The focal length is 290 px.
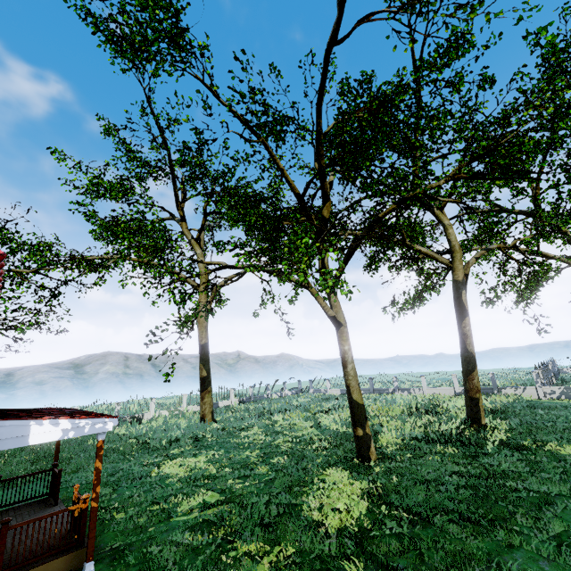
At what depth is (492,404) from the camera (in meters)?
20.8

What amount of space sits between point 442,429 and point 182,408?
25.3 m

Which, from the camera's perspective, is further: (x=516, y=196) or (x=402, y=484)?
(x=516, y=196)

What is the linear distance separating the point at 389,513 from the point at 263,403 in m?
26.3

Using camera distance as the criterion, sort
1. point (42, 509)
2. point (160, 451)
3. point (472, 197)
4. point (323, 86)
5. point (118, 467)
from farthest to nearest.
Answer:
point (472, 197) → point (160, 451) → point (118, 467) → point (323, 86) → point (42, 509)

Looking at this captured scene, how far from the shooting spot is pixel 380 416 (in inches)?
821

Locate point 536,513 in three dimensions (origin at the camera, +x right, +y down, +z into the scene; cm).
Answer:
(648, 589, 737)

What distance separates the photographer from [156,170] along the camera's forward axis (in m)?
27.8

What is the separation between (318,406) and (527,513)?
870 inches

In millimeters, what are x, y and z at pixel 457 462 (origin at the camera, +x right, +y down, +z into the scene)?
(6598, 6804, 10969)

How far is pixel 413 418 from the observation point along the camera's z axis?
59.5 ft

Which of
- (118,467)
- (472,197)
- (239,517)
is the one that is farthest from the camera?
(472,197)

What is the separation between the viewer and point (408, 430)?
623 inches

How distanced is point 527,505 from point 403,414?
12434 mm

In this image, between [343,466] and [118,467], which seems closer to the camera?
[343,466]

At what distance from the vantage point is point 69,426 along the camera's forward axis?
6.74 m

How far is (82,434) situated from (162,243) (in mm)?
11603

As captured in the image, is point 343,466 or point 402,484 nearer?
point 402,484

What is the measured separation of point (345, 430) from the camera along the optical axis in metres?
18.2

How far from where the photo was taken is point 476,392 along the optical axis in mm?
16219

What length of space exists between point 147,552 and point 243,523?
235cm

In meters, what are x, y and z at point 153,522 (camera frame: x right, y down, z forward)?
(-3.85, 6.94, 8.36)

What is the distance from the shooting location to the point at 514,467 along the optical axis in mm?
10219
